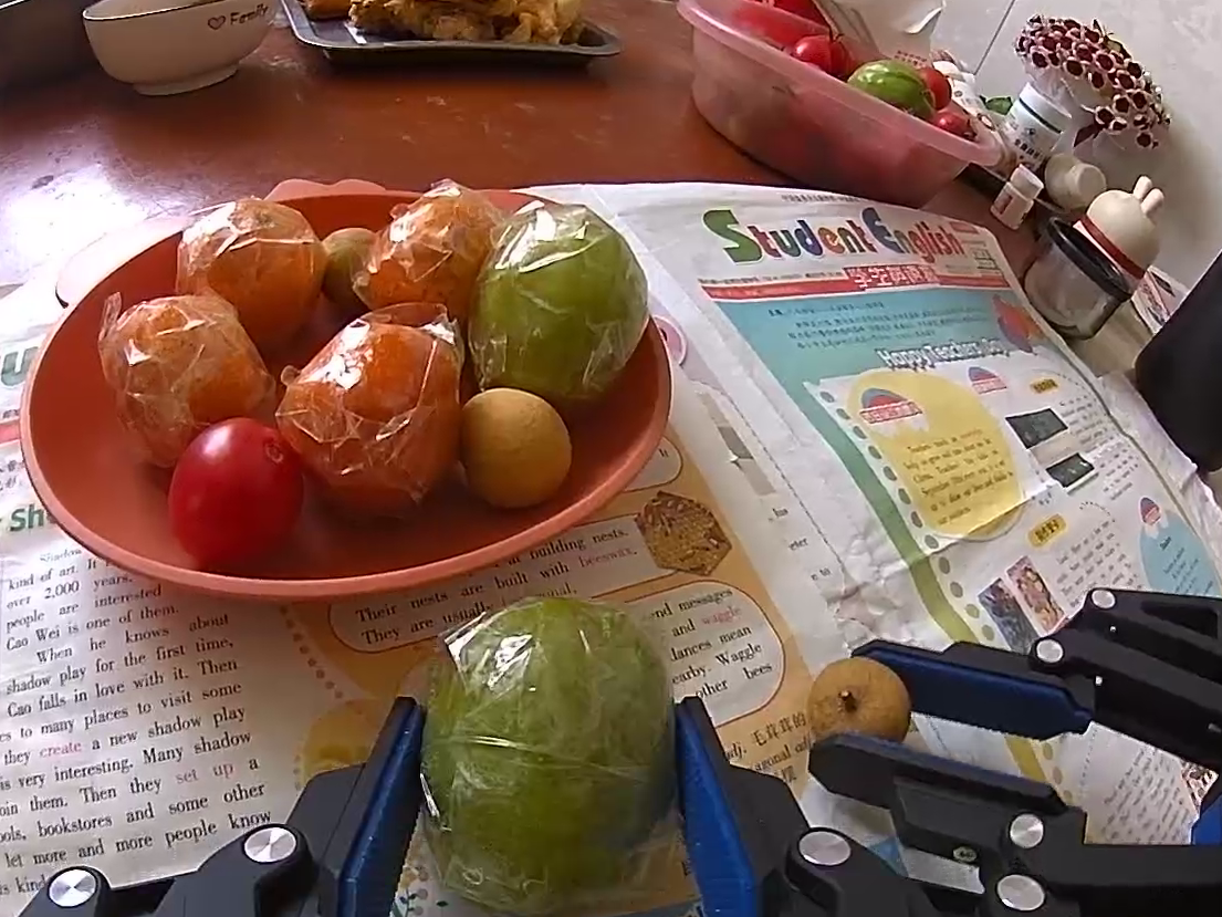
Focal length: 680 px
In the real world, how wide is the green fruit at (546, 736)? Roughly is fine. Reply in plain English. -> The green fruit at (546, 736) is approximately 4 cm in width.
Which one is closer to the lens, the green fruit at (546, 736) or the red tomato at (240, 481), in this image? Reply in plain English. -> Of the green fruit at (546, 736) and the red tomato at (240, 481), the one in front from the camera's view is the green fruit.
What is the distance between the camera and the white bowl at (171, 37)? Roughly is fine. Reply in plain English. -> From the viewpoint of this photo, the white bowl at (171, 37) is 22 cm away.
